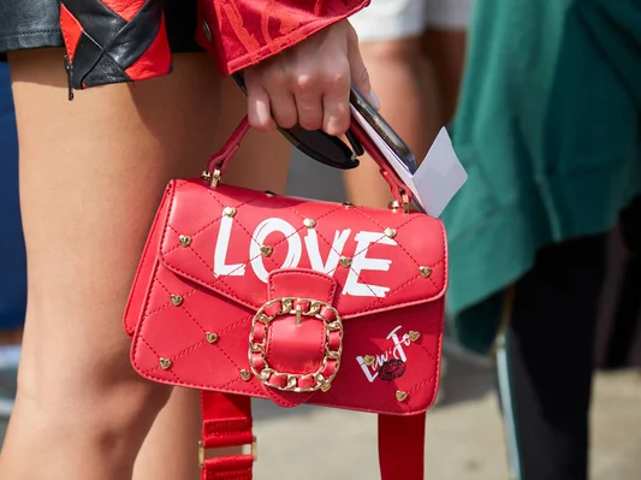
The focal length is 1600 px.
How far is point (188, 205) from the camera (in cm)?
122.1
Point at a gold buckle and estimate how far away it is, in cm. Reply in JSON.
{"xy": [298, 314], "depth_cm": 122.4}
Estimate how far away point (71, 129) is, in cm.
121.6
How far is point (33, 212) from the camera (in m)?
1.252
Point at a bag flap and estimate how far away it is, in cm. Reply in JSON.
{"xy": [302, 240], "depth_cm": 122.9}
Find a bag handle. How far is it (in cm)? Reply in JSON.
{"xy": [356, 130], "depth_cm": 122.0}
